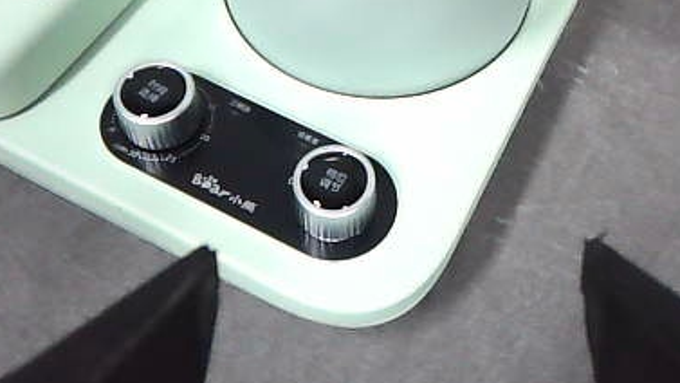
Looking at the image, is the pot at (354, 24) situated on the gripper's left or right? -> left
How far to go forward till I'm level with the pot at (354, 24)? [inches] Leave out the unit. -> 8.1
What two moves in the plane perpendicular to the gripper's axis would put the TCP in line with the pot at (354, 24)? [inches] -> 0.7 left; 1.0 down
